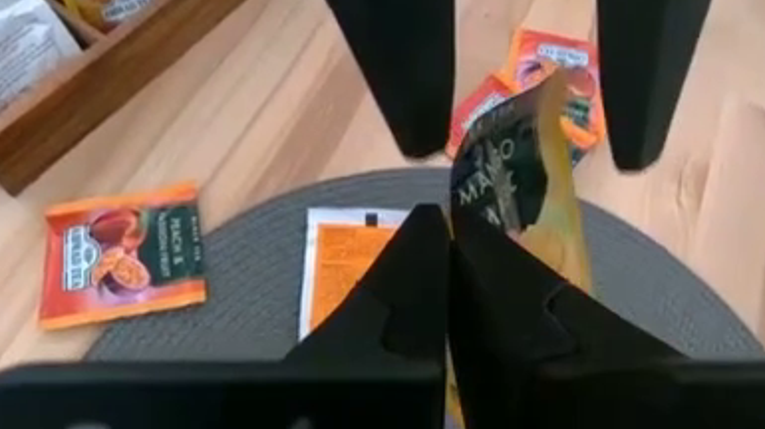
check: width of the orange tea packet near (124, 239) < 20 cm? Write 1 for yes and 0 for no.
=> 1
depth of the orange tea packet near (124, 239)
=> around 32.3 cm
